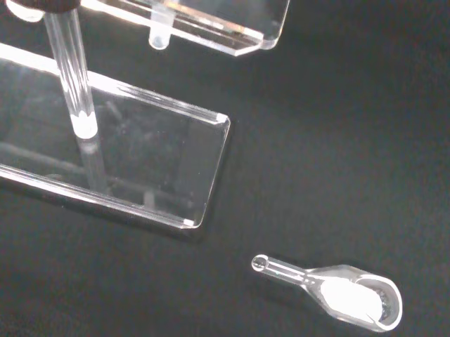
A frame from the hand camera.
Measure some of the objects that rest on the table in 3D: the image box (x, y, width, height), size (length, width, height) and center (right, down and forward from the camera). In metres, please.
1. clear glass scoop: [252, 255, 150, 77]; [0.104, 0.032, 0.023]; [0.070, 0.082, 0.294] m

